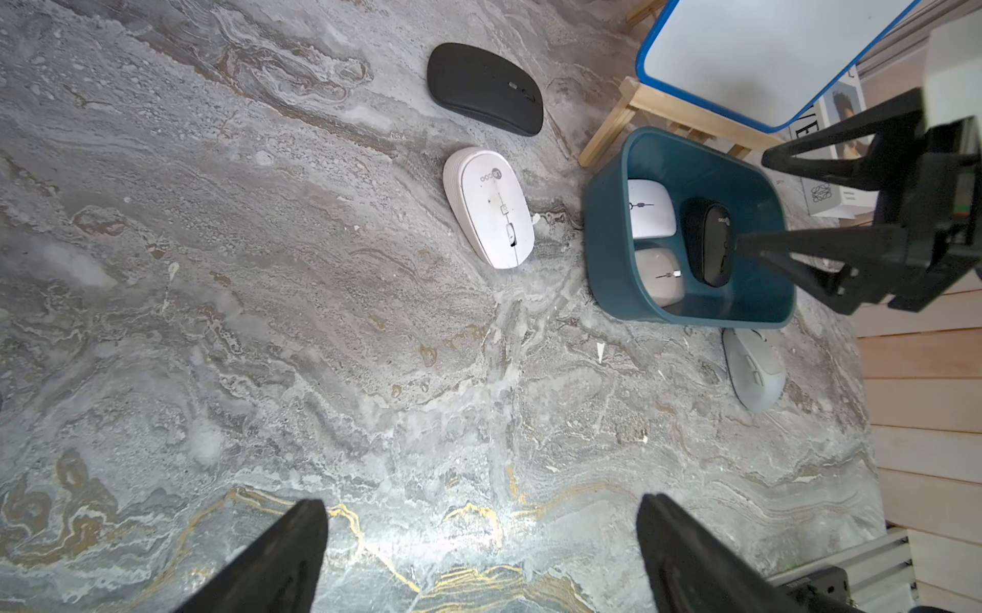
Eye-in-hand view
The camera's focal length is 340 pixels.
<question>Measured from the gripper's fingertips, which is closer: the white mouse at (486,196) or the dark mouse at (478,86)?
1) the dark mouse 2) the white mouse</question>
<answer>2</answer>
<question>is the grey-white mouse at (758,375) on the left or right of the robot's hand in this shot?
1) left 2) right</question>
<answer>2</answer>
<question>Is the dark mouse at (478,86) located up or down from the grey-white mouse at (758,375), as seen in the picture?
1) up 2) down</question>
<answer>1</answer>
